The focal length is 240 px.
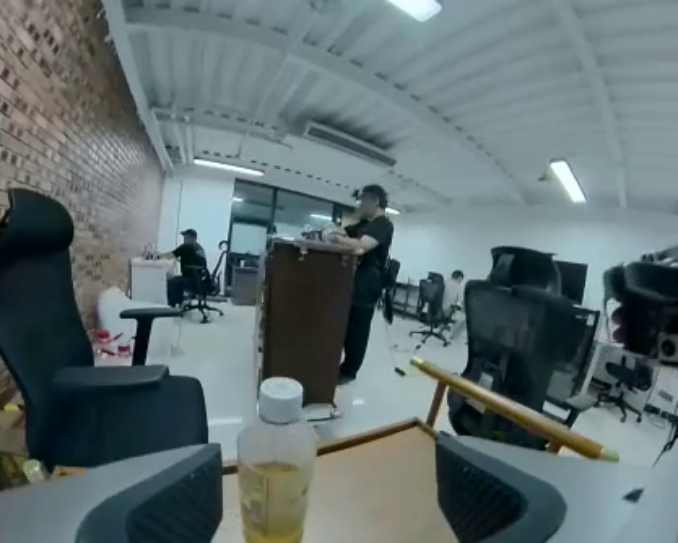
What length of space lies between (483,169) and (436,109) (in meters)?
1.497

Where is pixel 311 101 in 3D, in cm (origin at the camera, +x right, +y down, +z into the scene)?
(-30.7, -211.2, 283.6)

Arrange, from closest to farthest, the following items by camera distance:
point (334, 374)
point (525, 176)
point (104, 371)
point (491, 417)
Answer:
point (104, 371), point (491, 417), point (334, 374), point (525, 176)

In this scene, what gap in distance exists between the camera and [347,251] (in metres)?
1.131

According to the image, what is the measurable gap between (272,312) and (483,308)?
924 mm

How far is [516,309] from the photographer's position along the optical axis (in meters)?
0.784

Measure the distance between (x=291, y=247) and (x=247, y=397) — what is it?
4.174 feet

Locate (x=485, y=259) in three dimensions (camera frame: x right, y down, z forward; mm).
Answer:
(2974, -336, 4719)

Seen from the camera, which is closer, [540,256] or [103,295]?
[540,256]

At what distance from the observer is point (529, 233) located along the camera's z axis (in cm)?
427.4

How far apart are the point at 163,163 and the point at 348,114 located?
310.7 cm

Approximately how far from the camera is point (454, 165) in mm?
3906

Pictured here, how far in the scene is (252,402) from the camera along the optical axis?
1.567m

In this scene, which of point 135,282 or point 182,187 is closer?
point 135,282

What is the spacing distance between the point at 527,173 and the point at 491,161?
66.8 cm

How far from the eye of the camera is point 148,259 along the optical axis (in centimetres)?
317.4

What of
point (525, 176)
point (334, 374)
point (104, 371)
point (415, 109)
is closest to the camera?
point (104, 371)

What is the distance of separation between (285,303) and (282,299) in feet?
0.071

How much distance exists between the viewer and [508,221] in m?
4.579

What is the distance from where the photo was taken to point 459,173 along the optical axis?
413.7cm

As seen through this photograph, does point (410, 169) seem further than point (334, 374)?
Yes

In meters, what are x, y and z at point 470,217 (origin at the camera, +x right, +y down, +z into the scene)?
(2.816, -1.245, 5.075)

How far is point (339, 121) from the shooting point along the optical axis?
3243 mm
